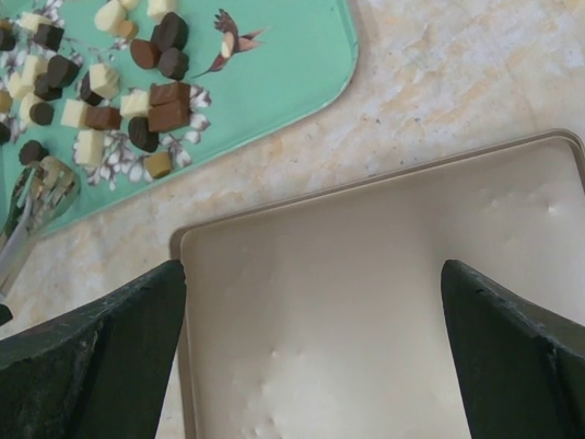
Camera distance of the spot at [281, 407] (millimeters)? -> 358 millimeters
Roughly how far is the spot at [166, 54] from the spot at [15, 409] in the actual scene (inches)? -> 16.1 inches
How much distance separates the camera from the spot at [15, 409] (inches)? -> 2.7 inches
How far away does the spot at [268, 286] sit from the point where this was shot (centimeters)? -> 37.6 centimeters
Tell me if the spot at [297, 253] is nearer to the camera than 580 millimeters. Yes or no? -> Yes
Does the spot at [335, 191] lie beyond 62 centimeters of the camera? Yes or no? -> No
